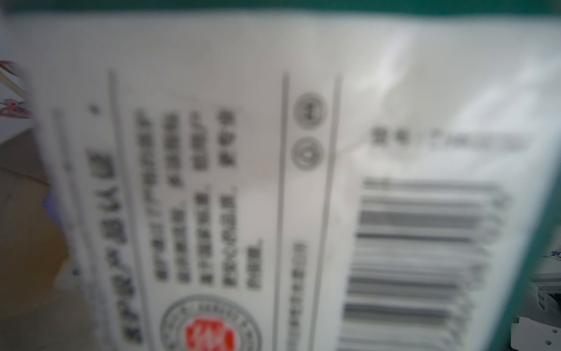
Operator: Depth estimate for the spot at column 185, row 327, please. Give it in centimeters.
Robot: Approximately 6.7 cm.
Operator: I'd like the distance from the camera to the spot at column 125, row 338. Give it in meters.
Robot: Approximately 0.068 m.
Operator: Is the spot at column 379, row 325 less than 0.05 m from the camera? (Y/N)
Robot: N.
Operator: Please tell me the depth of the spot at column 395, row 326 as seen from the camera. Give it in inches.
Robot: Approximately 2.5 in.
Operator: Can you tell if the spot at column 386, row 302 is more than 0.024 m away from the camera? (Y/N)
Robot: Y.
